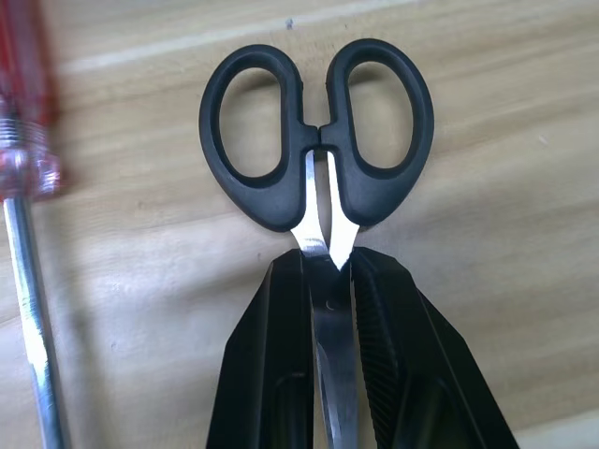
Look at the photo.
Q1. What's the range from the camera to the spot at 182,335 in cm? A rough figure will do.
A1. 11 centimeters

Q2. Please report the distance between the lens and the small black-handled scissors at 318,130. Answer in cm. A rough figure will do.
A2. 10 centimeters

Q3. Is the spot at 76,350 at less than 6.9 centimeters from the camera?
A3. no

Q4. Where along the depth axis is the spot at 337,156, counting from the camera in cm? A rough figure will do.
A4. 10 centimeters

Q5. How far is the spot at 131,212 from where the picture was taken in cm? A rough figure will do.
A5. 11 centimeters

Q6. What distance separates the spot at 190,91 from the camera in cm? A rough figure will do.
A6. 12 centimeters

